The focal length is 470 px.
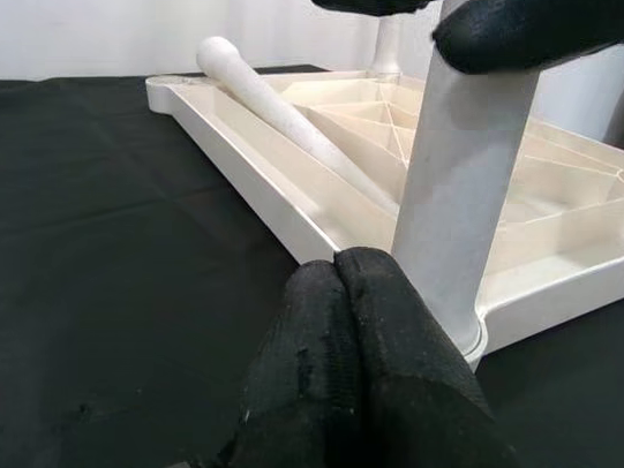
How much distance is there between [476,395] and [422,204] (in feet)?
0.373

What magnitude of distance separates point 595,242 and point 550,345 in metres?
0.121

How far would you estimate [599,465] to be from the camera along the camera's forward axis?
0.205m

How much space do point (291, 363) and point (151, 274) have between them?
242mm

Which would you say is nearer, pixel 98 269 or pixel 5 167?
pixel 98 269

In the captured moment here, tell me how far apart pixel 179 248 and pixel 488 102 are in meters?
0.226

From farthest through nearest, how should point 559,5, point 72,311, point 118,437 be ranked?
point 72,311, point 118,437, point 559,5

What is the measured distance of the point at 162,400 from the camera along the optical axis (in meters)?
0.211

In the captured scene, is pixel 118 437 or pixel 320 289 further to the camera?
pixel 118 437

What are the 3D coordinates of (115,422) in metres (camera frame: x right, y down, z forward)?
(-0.083, 0.080, 0.200)

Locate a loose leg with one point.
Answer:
(282, 120)

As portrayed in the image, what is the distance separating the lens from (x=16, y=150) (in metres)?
0.438

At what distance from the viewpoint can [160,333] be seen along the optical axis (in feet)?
0.807

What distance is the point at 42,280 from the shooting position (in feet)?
0.905

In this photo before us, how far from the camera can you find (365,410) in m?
0.064

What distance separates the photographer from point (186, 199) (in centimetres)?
37.4

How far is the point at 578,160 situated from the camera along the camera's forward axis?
1.356ft

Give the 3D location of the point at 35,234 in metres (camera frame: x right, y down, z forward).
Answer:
(-0.190, 0.000, 0.318)
